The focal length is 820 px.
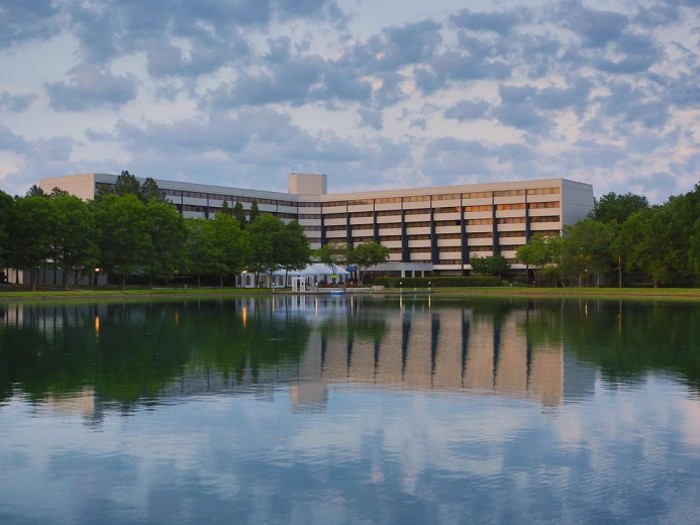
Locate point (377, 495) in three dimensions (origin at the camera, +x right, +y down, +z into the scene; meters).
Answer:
(0.30, 2.60, 9.16)

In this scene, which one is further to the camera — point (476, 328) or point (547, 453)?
point (476, 328)

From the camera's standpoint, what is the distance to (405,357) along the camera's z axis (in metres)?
23.1

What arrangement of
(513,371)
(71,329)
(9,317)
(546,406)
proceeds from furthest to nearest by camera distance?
(9,317)
(71,329)
(513,371)
(546,406)

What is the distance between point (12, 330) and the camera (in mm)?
33615

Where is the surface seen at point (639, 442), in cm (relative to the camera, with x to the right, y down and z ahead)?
(416, 259, 1185)

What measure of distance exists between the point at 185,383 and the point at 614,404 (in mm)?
8834

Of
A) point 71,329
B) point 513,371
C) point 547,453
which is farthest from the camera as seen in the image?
point 71,329

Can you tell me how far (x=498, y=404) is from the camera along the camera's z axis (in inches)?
593

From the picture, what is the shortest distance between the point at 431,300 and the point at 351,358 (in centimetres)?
5536

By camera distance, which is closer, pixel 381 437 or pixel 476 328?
pixel 381 437

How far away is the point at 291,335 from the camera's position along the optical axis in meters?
31.3

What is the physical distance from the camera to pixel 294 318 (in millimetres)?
44201

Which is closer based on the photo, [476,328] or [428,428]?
[428,428]

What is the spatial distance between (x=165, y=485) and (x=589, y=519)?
4724 millimetres

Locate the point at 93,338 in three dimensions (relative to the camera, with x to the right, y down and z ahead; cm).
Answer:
(-929, 276, 2953)

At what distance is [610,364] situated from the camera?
70.8ft

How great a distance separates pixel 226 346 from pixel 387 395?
1129cm

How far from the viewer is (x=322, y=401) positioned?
15.4 metres

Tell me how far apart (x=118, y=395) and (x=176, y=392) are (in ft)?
3.67

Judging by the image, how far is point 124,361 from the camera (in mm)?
21764

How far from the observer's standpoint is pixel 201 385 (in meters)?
17.5

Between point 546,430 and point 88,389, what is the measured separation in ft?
30.7
